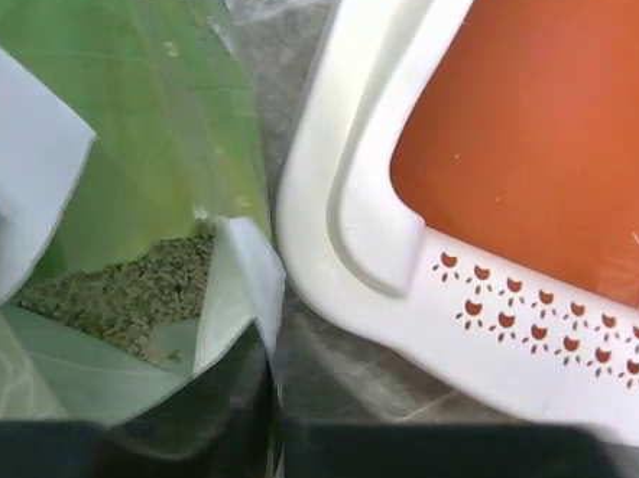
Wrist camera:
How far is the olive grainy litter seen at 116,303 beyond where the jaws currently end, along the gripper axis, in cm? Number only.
10.1

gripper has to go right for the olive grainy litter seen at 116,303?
no

